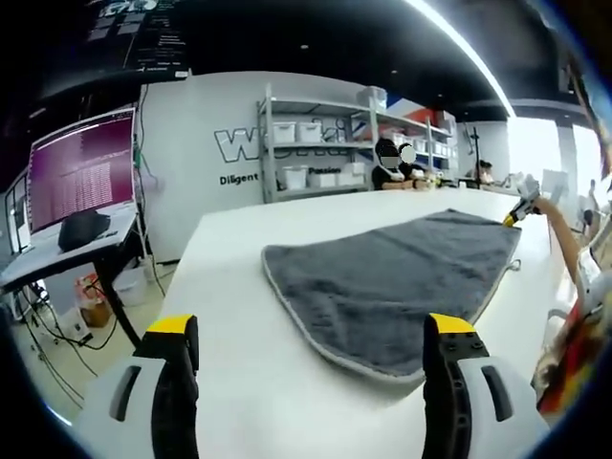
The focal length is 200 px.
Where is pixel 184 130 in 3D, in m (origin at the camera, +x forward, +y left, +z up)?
(1.978, 1.580, 1.240)

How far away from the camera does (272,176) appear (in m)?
2.086

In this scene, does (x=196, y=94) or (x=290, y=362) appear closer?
(x=290, y=362)

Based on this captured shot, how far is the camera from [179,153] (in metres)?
2.016

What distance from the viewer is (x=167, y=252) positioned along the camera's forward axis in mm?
2172

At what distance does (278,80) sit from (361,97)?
1.312 meters

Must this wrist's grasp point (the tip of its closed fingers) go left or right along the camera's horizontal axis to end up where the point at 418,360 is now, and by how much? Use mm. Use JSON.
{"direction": "right", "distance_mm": 99}

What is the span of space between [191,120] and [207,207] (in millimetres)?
1175

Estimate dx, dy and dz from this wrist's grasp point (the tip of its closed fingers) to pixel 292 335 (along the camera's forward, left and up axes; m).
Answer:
(0.064, 0.015, -0.059)

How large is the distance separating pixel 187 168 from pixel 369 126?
9.417ft

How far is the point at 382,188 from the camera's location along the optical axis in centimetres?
170.3

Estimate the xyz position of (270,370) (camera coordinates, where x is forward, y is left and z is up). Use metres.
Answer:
(0.143, 0.034, -0.123)

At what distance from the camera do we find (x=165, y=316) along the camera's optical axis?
0.202 m

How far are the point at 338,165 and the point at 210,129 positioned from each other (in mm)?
1981

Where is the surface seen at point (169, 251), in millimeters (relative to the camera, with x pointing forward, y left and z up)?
(2186, 1826, -301)

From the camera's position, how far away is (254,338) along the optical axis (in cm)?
18.4

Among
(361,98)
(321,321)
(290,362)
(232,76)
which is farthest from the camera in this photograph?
(361,98)

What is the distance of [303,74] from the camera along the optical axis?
250.5 centimetres

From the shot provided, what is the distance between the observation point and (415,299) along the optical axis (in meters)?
0.209

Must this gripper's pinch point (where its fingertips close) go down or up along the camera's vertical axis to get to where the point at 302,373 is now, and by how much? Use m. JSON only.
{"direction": "down", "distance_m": 0.072}

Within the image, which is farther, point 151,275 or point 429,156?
point 429,156

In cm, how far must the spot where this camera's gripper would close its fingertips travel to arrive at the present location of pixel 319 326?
8.4

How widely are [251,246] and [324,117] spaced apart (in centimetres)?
296.6

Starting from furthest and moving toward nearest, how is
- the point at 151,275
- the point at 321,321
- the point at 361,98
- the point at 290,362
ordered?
the point at 361,98, the point at 151,275, the point at 321,321, the point at 290,362

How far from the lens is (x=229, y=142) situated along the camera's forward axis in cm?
235.4

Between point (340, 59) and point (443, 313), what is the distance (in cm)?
329.1
